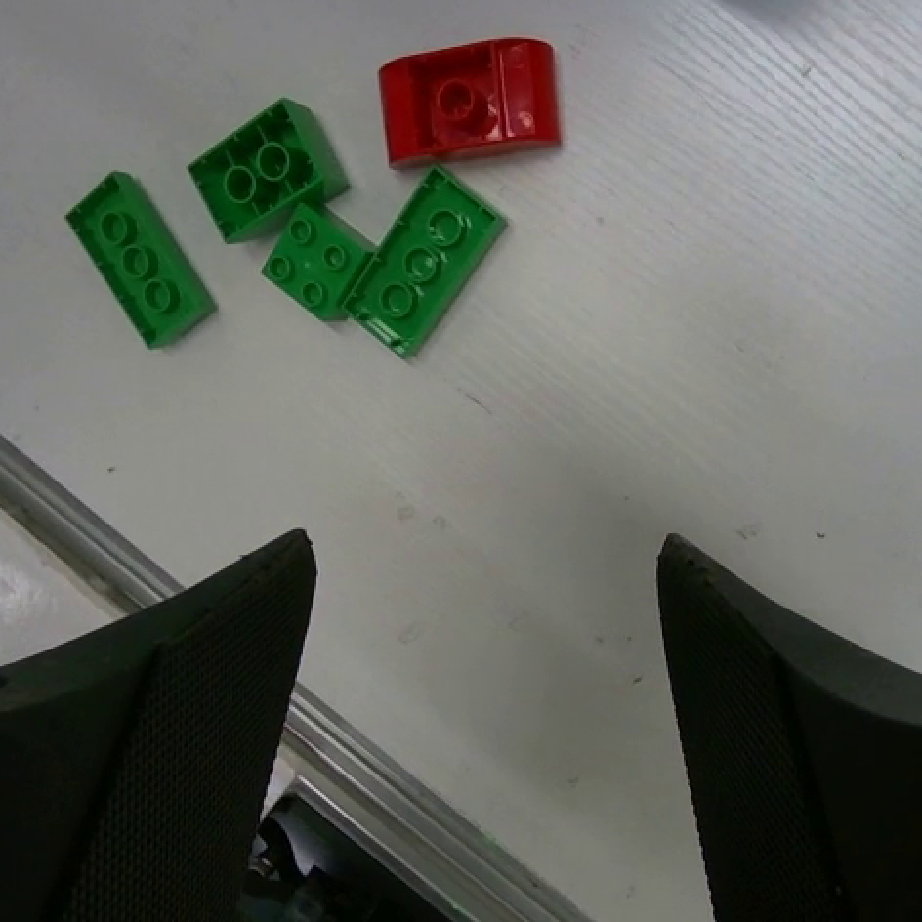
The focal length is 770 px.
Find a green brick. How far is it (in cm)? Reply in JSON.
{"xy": [127, 239], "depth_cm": 30.9}
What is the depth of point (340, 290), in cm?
28.1
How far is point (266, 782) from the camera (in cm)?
12.4
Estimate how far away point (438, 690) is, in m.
0.329
